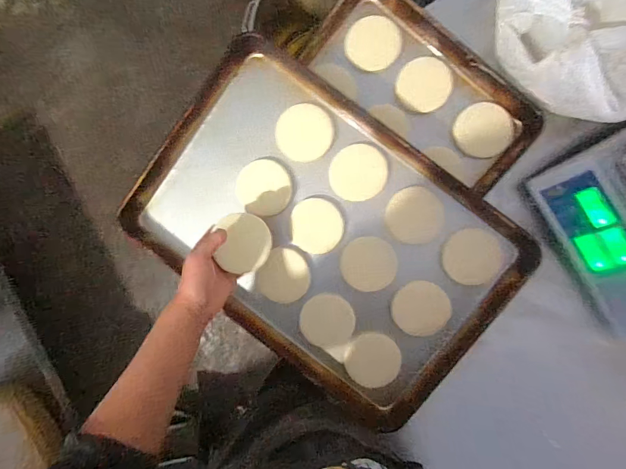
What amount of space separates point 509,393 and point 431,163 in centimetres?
54.0

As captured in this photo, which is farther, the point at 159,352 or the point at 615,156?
the point at 615,156

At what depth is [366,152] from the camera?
0.581 metres

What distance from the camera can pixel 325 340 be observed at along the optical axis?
2.011 ft

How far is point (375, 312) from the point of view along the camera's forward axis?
0.603 m

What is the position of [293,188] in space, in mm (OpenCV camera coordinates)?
(-35, -81, 609)

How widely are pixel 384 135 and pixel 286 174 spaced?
180 millimetres

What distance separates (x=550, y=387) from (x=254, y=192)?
2.346 feet

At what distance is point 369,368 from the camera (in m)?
0.605

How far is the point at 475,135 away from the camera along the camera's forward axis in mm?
608

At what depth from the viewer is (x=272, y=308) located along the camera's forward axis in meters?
0.614

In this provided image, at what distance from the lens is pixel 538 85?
1.906 feet

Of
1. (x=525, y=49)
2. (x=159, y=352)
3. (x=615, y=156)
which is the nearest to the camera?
(x=159, y=352)

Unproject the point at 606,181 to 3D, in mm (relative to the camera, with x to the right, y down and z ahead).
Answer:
(456, -83, 536)

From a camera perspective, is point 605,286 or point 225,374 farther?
point 605,286

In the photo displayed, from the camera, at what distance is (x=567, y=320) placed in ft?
2.195

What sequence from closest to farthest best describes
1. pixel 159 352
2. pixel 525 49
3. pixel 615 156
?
1. pixel 159 352
2. pixel 615 156
3. pixel 525 49

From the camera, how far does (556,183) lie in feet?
1.872

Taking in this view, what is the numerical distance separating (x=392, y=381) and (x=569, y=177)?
45.1cm

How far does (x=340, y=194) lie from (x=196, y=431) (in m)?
0.421

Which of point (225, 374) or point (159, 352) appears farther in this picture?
point (225, 374)

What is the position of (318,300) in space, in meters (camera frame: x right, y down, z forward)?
(0.009, 0.116, 0.610)

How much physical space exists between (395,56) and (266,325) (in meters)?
0.534
